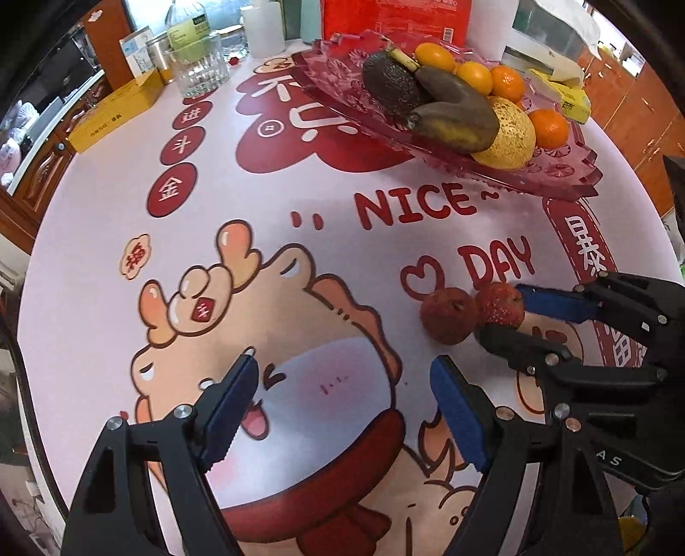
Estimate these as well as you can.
Tell me if pixel (x=151, y=202) is nearer to the camera than 3.1 inches. Yes or no? Answer: No.
Tell me if pixel (x=448, y=376) is nearer to the camera than 6 inches. Yes or no? Answer: Yes.
Tell me if pixel (x=163, y=356) is nearer to the camera than 10 inches. Yes or no? Answer: Yes.
